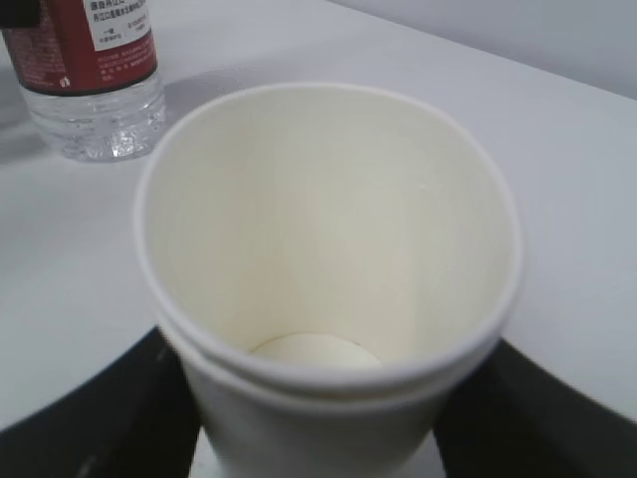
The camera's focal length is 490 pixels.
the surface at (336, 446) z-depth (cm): 7
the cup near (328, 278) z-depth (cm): 13
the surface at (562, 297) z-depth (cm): 19
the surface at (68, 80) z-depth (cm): 22
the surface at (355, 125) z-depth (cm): 11
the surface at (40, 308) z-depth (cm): 18
